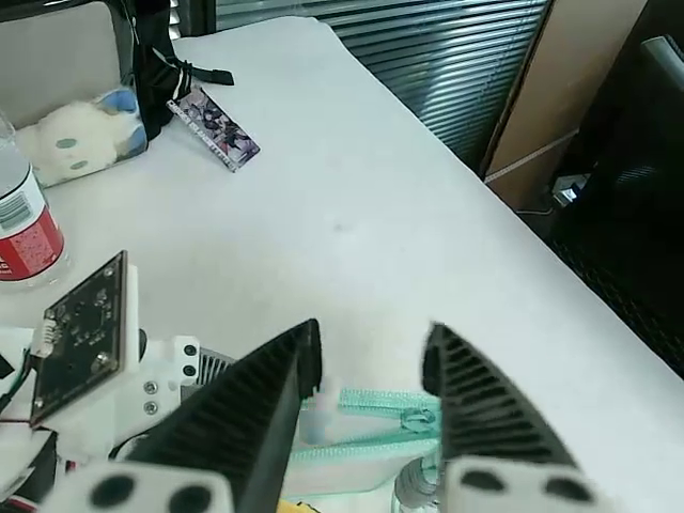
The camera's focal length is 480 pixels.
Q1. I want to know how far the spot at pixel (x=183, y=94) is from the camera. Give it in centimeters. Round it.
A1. 52

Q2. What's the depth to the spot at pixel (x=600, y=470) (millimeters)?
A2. 427

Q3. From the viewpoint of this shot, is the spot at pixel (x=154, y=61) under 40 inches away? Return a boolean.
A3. True

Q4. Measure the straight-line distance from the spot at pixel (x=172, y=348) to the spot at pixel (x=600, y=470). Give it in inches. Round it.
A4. 15

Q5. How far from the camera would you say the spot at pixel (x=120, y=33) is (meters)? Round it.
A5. 0.41

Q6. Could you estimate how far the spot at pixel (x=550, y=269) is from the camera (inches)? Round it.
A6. 22

